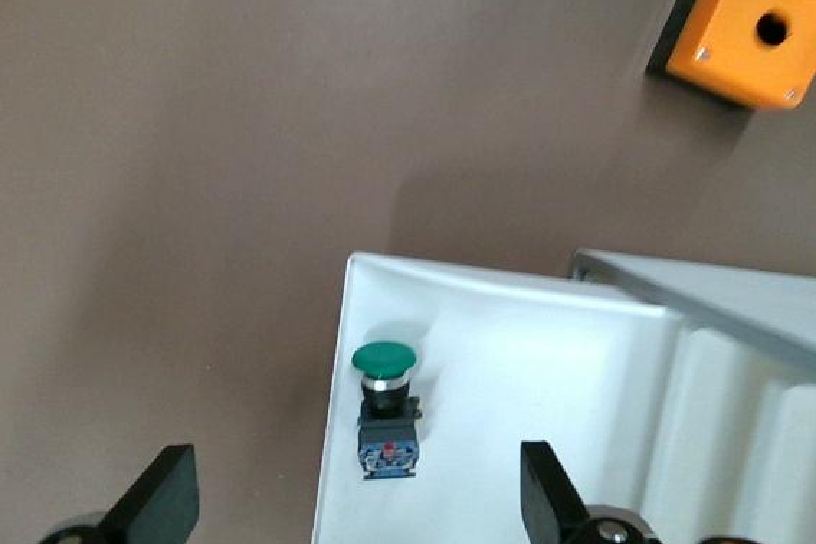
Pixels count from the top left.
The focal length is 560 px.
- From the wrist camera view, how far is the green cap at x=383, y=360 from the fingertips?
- 6.3 inches
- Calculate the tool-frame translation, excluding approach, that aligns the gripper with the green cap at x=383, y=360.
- right: 0.2 inches; down: 0.9 inches
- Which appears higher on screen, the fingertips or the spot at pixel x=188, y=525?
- the fingertips
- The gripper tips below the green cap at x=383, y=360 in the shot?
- yes
